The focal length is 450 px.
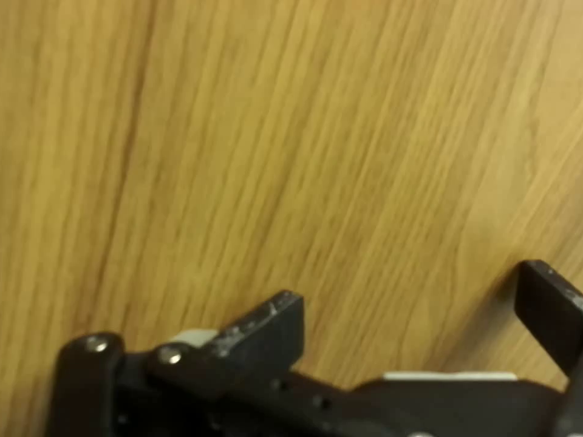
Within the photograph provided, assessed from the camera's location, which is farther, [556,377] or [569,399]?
[556,377]

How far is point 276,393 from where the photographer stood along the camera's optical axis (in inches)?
3.39

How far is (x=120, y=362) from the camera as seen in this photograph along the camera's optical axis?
0.327 feet

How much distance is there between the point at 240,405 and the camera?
0.089m

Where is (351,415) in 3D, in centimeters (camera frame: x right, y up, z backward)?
(1.0, -3.4, -7.6)

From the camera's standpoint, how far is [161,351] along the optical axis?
4.05 inches

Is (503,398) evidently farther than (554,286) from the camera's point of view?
No

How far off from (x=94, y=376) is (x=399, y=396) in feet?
0.206

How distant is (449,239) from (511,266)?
3.0 cm

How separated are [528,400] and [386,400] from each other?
3.3 cm

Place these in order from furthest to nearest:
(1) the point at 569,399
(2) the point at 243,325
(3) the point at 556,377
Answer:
(3) the point at 556,377 → (2) the point at 243,325 → (1) the point at 569,399

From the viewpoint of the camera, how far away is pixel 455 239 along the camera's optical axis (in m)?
0.147

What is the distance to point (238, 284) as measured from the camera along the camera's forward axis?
0.132m

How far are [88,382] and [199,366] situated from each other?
0.074ft

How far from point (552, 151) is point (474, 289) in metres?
0.054

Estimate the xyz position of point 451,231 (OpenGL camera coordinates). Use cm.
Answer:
(5.3, -0.4, -14.5)

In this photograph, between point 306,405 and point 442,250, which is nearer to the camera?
point 306,405

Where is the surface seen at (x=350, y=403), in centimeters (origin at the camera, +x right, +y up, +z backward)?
(1.1, -3.3, -7.9)

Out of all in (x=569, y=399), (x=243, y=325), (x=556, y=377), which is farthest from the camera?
(x=556, y=377)

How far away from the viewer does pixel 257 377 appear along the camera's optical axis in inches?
3.70

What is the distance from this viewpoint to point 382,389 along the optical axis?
0.263 ft

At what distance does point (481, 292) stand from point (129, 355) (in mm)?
121

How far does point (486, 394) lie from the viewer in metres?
0.089
